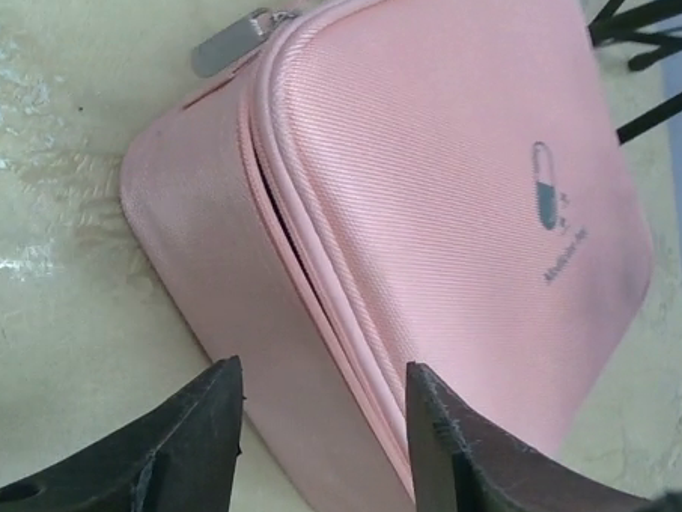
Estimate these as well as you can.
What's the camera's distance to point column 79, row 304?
8.7 inches
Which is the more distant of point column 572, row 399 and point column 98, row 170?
point column 572, row 399
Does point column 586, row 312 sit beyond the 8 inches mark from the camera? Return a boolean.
true
